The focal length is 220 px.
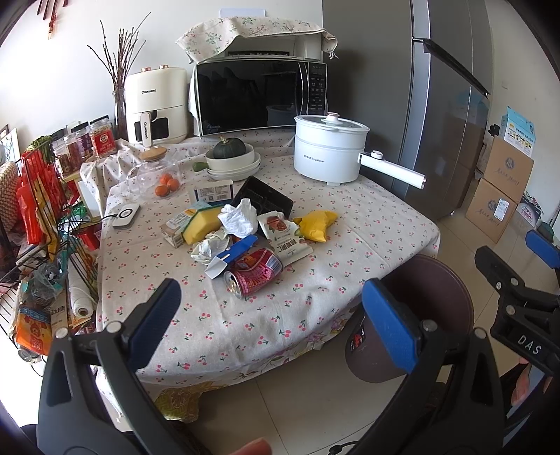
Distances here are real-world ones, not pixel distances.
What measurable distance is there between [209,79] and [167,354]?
673mm

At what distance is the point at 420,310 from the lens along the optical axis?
44.0 centimetres

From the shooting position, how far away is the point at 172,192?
1.902 feet

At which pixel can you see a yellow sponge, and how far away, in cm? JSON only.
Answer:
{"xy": [201, 226], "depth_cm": 35.3}

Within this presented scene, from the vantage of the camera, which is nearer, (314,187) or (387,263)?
(387,263)

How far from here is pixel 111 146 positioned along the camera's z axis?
61.2 cm

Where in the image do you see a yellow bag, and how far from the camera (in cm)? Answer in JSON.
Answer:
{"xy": [317, 224], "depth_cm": 41.8}

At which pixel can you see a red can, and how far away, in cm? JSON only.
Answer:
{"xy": [254, 272], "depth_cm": 32.7}

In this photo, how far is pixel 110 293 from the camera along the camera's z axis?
295 millimetres

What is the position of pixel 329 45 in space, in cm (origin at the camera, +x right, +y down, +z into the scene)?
(20.3, -59.7, 53.8)

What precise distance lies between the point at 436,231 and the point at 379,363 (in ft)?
1.157

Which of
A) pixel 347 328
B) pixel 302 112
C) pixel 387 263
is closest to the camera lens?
pixel 387 263

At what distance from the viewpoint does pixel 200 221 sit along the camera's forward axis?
351mm

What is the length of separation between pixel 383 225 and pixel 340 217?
10.6 cm

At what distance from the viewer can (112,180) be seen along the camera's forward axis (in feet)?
1.975

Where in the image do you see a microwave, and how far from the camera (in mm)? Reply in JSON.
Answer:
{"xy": [259, 95], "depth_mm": 614}

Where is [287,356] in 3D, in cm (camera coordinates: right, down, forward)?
(3.5, 28.4, 38.3)

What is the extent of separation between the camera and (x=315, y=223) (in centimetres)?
42.3

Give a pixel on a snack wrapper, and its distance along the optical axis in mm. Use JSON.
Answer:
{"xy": [285, 238], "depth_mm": 386}

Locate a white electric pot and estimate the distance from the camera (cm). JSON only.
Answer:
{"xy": [331, 152], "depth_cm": 55.6}

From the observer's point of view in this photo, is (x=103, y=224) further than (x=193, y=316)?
Yes

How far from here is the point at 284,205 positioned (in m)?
0.479

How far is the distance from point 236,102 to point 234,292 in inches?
22.13
